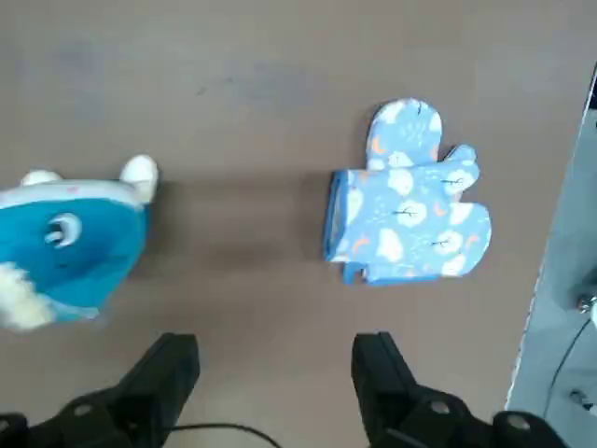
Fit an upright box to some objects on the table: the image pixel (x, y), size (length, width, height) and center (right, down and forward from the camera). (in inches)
1. blue plush toy: [400, 218], [10.0, 9.8, 1.9], [6.2, -1.4, 19.7] in

